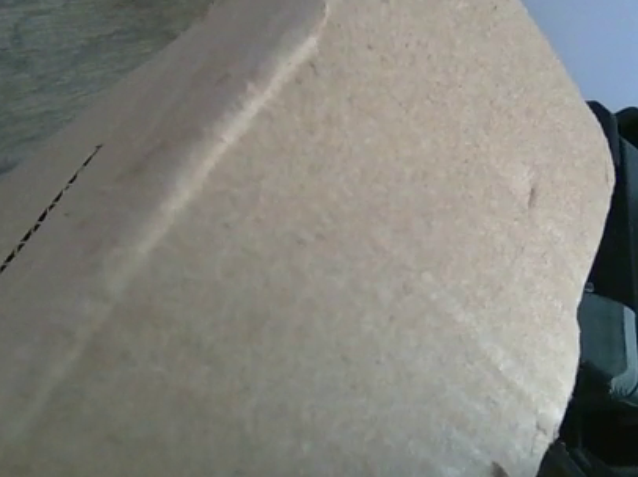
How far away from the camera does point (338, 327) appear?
72mm

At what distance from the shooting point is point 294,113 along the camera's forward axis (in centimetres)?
7.4

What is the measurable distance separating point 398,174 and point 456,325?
0.072ft

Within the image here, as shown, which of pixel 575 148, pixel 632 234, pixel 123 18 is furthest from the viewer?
pixel 123 18

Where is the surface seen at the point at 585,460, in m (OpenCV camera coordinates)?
(0.036, 0.030, 0.080)

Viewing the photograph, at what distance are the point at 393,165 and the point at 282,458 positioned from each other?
39 mm

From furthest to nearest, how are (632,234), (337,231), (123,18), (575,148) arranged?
(123,18) → (632,234) → (575,148) → (337,231)

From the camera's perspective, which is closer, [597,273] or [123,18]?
[597,273]

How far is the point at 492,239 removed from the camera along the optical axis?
0.091m

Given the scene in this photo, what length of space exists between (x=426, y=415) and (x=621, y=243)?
0.090 m

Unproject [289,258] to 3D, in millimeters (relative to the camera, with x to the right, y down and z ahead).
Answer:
(-3, 2, 70)

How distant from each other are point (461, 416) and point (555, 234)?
0.038 m

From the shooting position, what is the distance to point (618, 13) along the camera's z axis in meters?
0.575

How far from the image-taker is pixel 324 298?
2.82 inches

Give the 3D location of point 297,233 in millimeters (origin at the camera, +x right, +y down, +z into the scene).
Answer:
(-2, -1, 71)

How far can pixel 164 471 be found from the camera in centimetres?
6.0

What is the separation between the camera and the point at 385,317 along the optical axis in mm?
76

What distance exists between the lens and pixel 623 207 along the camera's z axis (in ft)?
0.480

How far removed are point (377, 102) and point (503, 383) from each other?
0.044m

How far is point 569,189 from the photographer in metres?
0.106

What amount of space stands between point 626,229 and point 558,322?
60mm

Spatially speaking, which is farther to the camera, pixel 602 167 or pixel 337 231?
pixel 602 167
